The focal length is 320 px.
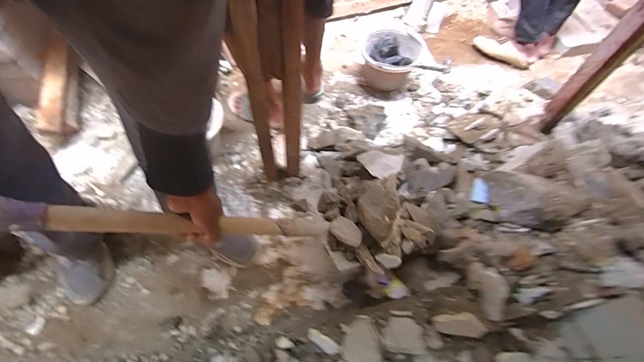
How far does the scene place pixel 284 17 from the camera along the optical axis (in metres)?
0.61

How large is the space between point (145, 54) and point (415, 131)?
3.341ft

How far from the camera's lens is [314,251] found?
94.8cm

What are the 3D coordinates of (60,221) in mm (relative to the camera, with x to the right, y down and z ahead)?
(-350, 54, 427)

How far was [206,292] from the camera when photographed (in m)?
0.87

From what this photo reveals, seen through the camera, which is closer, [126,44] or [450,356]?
[126,44]

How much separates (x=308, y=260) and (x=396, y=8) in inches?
52.11

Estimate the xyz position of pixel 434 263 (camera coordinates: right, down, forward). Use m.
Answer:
(0.303, 0.221, 0.855)

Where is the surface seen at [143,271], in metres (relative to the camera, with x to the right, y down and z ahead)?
(-0.491, 0.250, 0.875)

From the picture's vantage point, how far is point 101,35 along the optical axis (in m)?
0.28

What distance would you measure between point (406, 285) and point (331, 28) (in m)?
1.17

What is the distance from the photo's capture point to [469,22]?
152.0 cm

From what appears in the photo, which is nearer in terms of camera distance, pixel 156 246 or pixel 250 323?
pixel 250 323

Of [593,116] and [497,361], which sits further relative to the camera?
[593,116]

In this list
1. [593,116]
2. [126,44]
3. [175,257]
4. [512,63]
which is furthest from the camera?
[512,63]

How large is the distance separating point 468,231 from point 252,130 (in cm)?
76.8

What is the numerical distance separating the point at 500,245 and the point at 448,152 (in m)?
0.39

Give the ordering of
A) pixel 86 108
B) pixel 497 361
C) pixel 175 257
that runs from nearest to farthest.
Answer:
pixel 497 361 < pixel 175 257 < pixel 86 108

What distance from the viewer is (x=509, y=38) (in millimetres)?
1389

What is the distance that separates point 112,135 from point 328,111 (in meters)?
0.76

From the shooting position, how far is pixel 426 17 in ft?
4.96

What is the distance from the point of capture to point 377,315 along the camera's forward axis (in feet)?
2.40

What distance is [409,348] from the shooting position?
2.149ft
